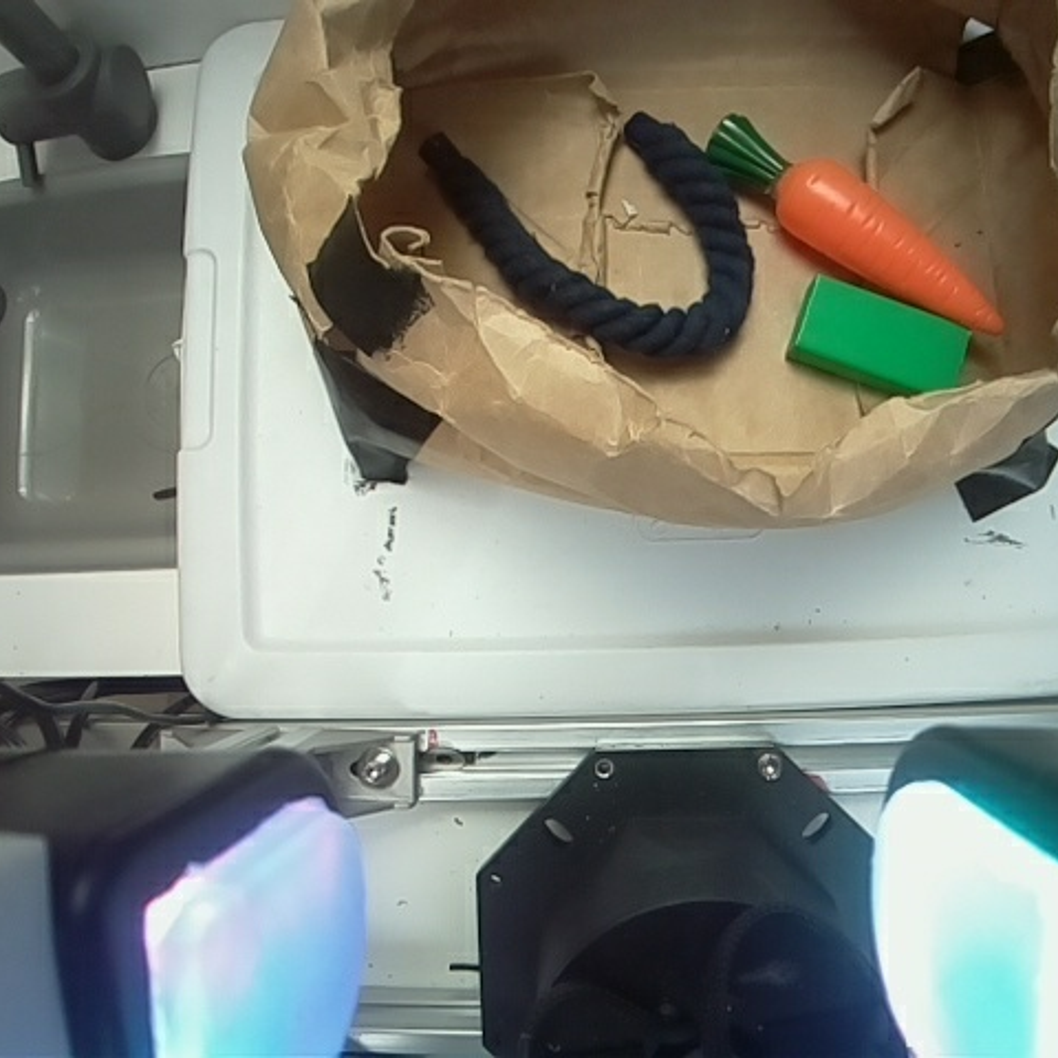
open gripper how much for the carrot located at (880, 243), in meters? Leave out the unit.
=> 0.028
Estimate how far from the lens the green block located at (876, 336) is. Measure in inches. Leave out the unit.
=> 10.3
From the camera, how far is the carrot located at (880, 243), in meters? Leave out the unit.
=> 0.256
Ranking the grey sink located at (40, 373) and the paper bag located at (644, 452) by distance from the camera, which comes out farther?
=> grey sink
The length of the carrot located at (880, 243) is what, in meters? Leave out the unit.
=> 0.121
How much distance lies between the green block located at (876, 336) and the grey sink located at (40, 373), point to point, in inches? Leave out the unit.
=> 15.3
